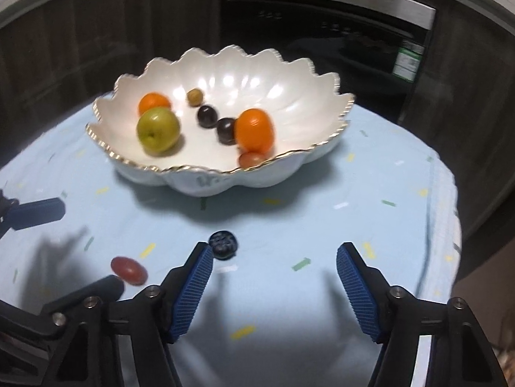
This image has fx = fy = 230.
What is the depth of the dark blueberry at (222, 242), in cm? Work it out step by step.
Actual size ≈ 2.1 cm
Edge pixels: (218, 231), (229, 258)
Apparent size = √((229 - 218)² + (258 - 231)²) = 29 px
Depth = focal length × actual size / apparent size = 230 × 2.1 / 29 = 16.7 cm
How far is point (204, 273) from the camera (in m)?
0.10
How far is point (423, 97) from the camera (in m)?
0.38
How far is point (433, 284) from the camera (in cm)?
14.2
